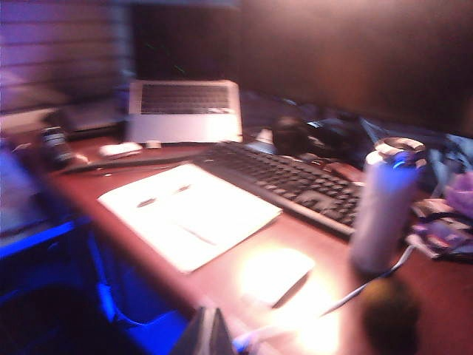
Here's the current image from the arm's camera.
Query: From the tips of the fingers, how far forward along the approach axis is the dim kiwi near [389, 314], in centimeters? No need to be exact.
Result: 21 cm
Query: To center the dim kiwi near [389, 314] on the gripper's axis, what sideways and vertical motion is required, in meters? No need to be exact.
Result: Right by 0.18 m and down by 0.26 m
